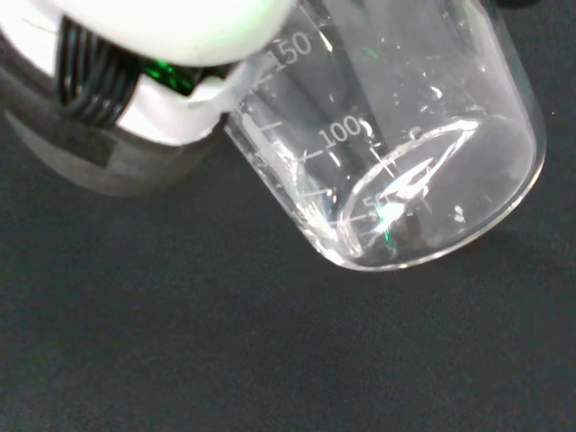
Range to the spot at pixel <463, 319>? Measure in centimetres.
Approx. 23.8 cm
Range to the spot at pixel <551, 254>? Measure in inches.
Approx. 9.9 in
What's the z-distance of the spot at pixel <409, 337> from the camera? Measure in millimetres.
Approx. 232 mm
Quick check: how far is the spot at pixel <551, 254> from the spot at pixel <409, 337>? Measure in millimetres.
Approx. 79 mm
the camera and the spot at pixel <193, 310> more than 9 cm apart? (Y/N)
Y
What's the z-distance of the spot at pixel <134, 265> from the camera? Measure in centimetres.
Approx. 22.5 cm
